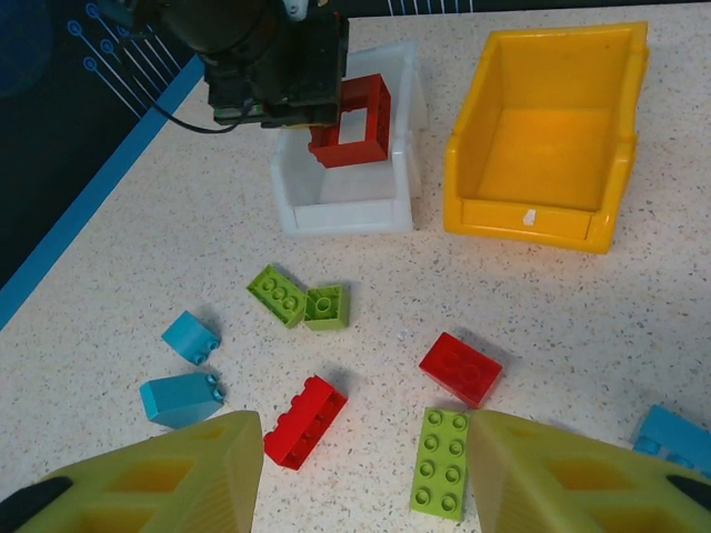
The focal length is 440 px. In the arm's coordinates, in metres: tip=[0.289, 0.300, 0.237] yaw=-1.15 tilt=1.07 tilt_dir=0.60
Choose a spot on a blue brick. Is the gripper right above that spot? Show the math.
Blue brick: at (179, 402)
Spot straight below the gripper: (466, 510)
Gap right in the picture ≈ -0.207 m
Gap up in the picture ≈ 0.077 m
Picture right, in the arm's axes = (cos(yaw), sin(yaw)) = (cos(-1.15), sin(-1.15)) = (0.408, -0.913)
Picture up, in the arm's axes = (-sin(yaw), cos(yaw)) = (0.913, 0.408)
Move = gap right × picture right + gap up × picture up = -0.207 × (0.408, -0.913) + 0.077 × (0.913, 0.408) = (-0.014, 0.220) m
Goal = tip + move = (0.289, 0.300) + (-0.014, 0.220) = (0.275, 0.520) m
Distance to move = √((-0.014)² + 0.220²) = 0.220 m
Lined up (within 0.02 m)? 0.220 ≥ 0.02, so no
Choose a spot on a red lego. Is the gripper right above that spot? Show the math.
Red lego: at (302, 426)
Spot straight below the gripper: (466, 510)
Gap right in the picture ≈ -0.103 m
Gap up in the picture ≈ 0.054 m
Picture right, in the arm's axes = (cos(yaw), sin(yaw)) = (cos(-1.15), sin(-1.15)) = (0.408, -0.913)
Picture up, in the arm's axes = (-sin(yaw), cos(yaw)) = (0.913, 0.408)
Move = gap right × picture right + gap up × picture up = -0.103 × (0.408, -0.913) + 0.054 × (0.913, 0.408) = (0.007, 0.116) m
Goal = tip + move = (0.289, 0.300) + (0.007, 0.116) = (0.296, 0.416) m
Distance to move = √(0.007² + 0.116²) = 0.116 m
Lined up (within 0.02 m)? 0.116 ≥ 0.02, so no
